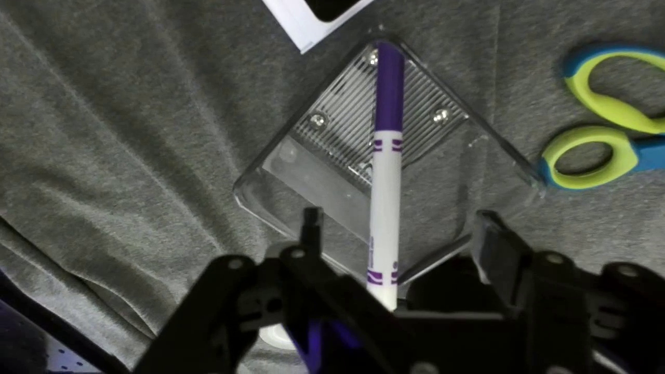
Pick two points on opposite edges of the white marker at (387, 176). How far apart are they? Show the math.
Actual span ≈ 1.5 cm
Edge pixels: (372, 175), (401, 177)
Apparent span = √((401 − 372)² + (177 − 175)²) = 29 px
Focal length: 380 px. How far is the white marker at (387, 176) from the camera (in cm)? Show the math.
Depth = focal length × actual span ÷ apparent span = 380 × 1.5 ÷ 29 = 19.7 cm
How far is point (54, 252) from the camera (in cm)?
30.2
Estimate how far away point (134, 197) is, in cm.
28.3
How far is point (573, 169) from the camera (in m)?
0.24
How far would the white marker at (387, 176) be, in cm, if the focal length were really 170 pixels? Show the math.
Depth = focal length × actual span ÷ apparent span = 170 × 1.5 ÷ 29 = 8.8 cm
